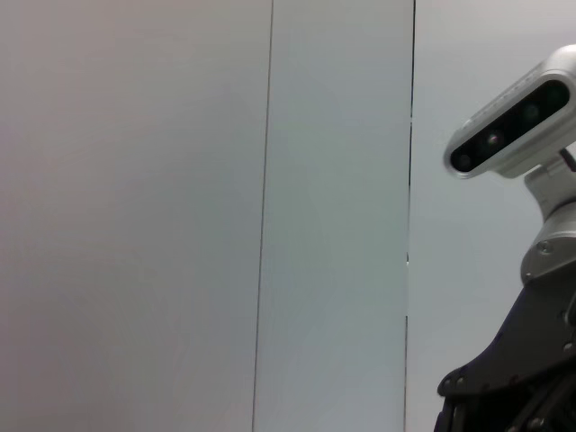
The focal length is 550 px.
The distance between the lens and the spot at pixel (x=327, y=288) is 70 centimeters.
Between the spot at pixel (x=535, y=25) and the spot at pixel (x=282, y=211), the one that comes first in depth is the spot at pixel (x=282, y=211).
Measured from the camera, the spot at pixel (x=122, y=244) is 46 centimeters away.
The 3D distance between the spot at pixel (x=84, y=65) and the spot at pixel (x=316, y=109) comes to 31 centimeters.
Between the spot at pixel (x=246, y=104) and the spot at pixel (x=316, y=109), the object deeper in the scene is the spot at pixel (x=316, y=109).
